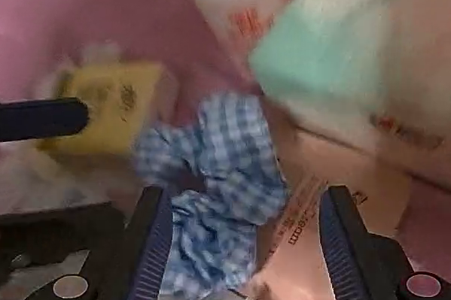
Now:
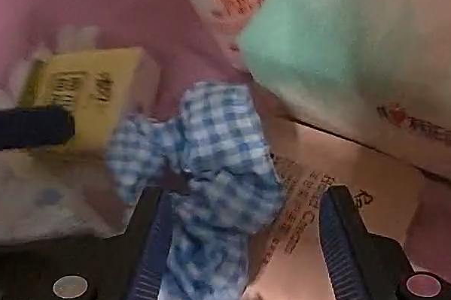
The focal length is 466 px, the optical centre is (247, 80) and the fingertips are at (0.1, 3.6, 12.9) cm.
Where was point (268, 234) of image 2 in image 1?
[274, 226]
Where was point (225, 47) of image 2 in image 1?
[238, 64]
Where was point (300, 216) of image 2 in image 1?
[302, 212]
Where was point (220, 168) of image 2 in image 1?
[233, 169]
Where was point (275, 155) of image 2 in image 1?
[281, 158]
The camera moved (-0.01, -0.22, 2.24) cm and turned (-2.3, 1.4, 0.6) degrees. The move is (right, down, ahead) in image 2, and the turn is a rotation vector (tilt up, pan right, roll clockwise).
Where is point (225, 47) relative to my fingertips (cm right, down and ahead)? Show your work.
Same point in image 1: (238, 64)
Lens distortion: small
Without the rotation = (238, 64) rotated by (2.3, -1.4, -0.6) degrees = (226, 45)
Shift in y = 45 − 47 = -2 px, too small to triangulate
Depth ≈ 20.2 cm
Right of the camera = (x − centre x) × depth ÷ focal length = (225 − 247) × 20.2 ÷ 466 = -1.0 cm
Down from the camera = (y − centre y) × depth ÷ focal length = (47 − 80) × 20.2 ÷ 466 = -1.4 cm
From the fingertips = (right, down, depth) − fingertips = (-1.0, -1.4, 20.2) − (0.1, 3.6, 12.9) = (-1.1, -5.0, 7.3) cm
Between the fingers? no
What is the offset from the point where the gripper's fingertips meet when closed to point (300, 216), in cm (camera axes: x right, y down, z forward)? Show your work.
Same point in image 1: (302, 212)
Lens distortion: small
Without the rotation = (302, 212) rotated by (2.3, -1.4, -0.6) degrees = (291, 191)
Shift in y = 191 − 216 = -25 px
Pixels from centre = 191 − 80 = 111 px
Depth = (focal length × move down − pixels from centre × move ahead) ÷ shift = (466 × (-0.22) − 111 × 2.24) ÷ (-25) = (-102.52 − 248.64) ÷ (-25) = -351.16 ÷ (-25) = 14.0 cm
Right of the camera ≈ 1.7 cm
Down from the camera ≈ 4.3 cm
From the fingertips = (right, down, depth) − fingertips = (1.7, 4.3, 14.0) − (0.1, 3.6, 12.9) = (1.6, 0.7, 1.1) cm
Between the fingers? maybe
